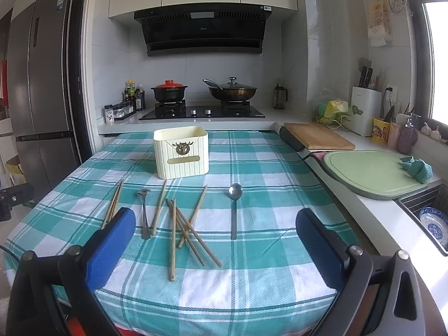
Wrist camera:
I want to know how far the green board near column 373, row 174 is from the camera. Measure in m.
0.406 m
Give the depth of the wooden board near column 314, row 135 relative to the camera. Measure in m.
0.712 m
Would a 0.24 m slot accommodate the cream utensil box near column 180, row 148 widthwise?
yes
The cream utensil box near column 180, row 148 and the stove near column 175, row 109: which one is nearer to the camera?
the cream utensil box
